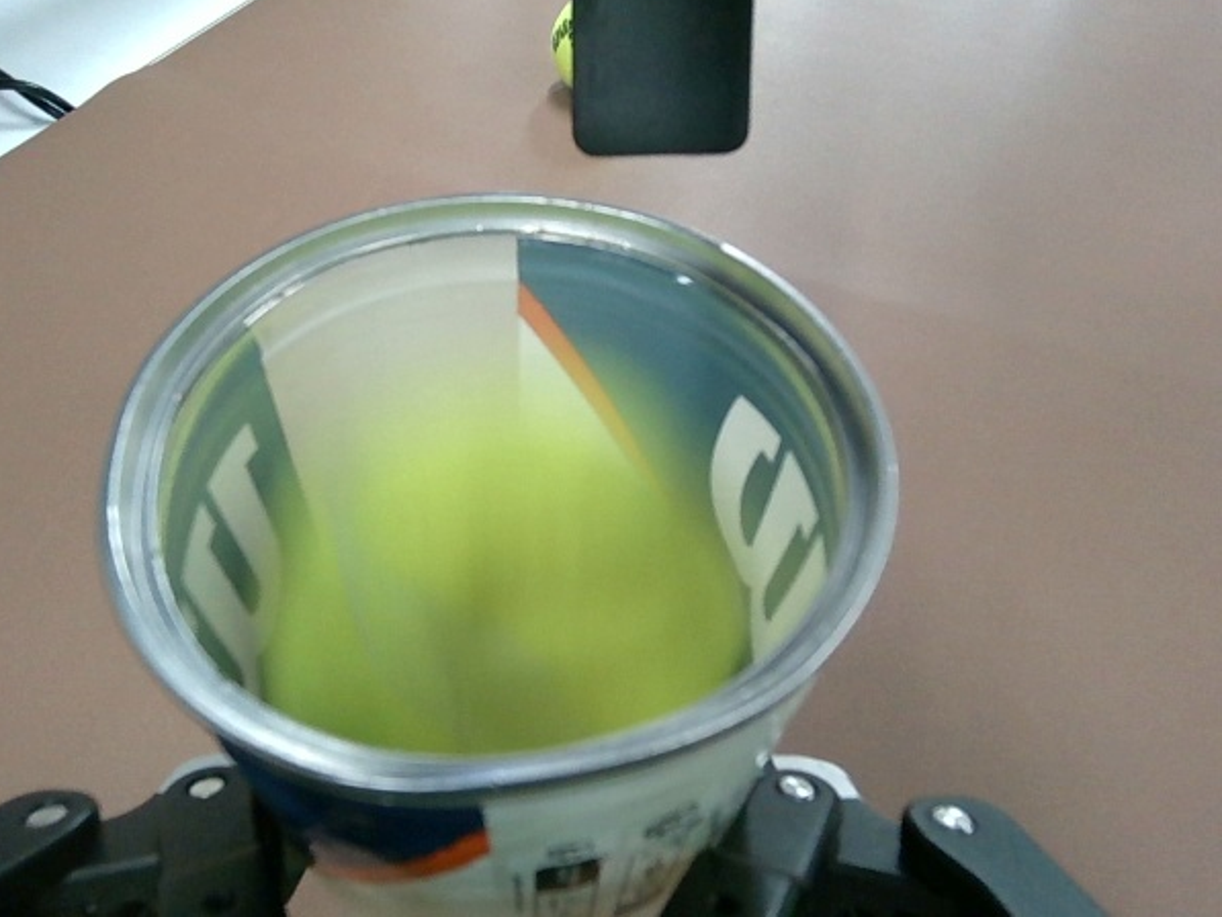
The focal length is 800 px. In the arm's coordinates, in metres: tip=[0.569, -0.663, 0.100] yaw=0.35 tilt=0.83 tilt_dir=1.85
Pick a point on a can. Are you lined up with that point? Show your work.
Can: pixel (592, 825)
Going straight down, the gripper lands at: (522, 861)
Error right in the picture ~ 0.007 m
Error up in the picture ~ -0.043 m, after correcting for the viewing angle (in raw pixels, the point is above the landing spot)
Picture right, in the arm's axes = (cos(yaw), sin(yaw)) = (cos(0.35), sin(0.35)) = (0.939, 0.343)
Picture up, in the arm's axes = (-sin(yaw), cos(yaw)) = (-0.343, 0.939)
Move = error right * picture right + error up * picture up = 0.007 * (0.939, 0.343) + (-0.043) * (-0.343, 0.939) = (0.021, -0.038) m
Goal = tip + move = (0.569, -0.663) + (0.021, -0.038) = (0.590, -0.701) m
Length of the move = sqrt(0.021**2 + (-0.038)**2) = 0.043 m
Lined up (within 0.02 m)? 0.043 >= 0.02, so no
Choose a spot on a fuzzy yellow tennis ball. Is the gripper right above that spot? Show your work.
Fuzzy yellow tennis ball: pixel (506, 590)
Going straight down, the gripper lands at: (522, 861)
Error right in the picture ~ -0.005 m
Error up in the picture ~ 0.028 m
Picture right, in the arm's axes = (cos(yaw), sin(yaw)) = (cos(0.35), sin(0.35)) = (0.939, 0.343)
Picture up, in the arm's axes = (-sin(yaw), cos(yaw)) = (-0.343, 0.939)
Move = error right * picture right + error up * picture up = -0.005 * (0.939, 0.343) + 0.028 * (-0.343, 0.939) = (-0.014, 0.025) m
Goal = tip + move = (0.569, -0.663) + (-0.014, 0.025) = (0.555, -0.638) m
Length of the move = sqrt((-0.014)**2 + 0.025**2) = 0.029 m
Lined up (within 0.02 m)? 0.029 >= 0.02, so no
